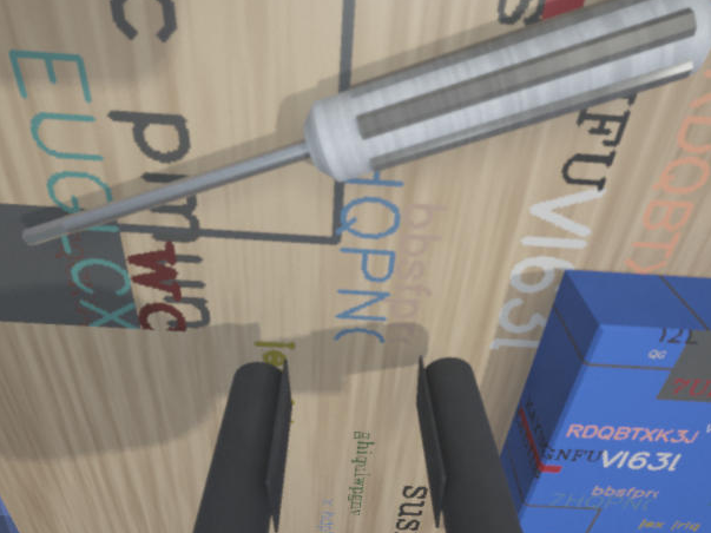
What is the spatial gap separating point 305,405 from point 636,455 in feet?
0.28

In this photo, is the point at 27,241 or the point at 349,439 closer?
the point at 27,241

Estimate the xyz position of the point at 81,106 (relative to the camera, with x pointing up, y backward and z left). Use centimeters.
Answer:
(3.1, -9.8, 5.3)

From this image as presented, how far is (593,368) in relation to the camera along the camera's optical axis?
0.344ft

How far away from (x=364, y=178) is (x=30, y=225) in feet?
0.25

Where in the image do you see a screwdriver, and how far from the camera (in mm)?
(471, 94), 80 mm

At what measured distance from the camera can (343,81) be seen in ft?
0.31

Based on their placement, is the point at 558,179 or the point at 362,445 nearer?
the point at 558,179

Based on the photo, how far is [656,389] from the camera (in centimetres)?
10.8

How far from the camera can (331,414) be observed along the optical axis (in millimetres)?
145

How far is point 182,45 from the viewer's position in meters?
0.09

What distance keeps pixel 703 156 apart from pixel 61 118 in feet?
0.42

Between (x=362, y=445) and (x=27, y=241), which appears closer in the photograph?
(x=27, y=241)

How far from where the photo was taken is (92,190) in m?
0.11

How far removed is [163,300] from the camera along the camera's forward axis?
0.12 meters

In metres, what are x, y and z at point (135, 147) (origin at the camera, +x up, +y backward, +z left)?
(0.024, -0.102, 0.045)

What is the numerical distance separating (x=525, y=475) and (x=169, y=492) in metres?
0.11

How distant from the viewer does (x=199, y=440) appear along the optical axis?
0.15 metres
